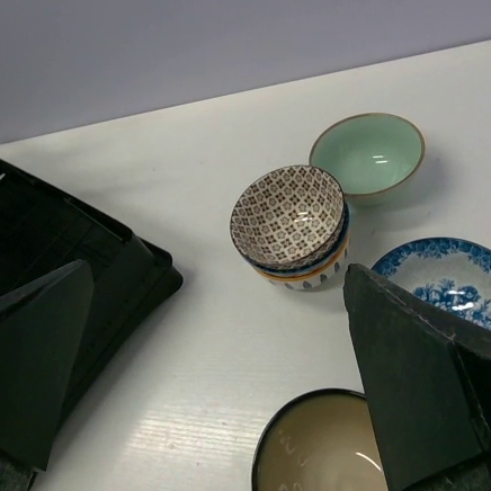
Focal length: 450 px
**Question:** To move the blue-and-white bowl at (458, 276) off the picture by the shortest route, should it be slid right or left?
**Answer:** right

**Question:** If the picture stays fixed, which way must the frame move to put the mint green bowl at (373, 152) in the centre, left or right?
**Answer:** right

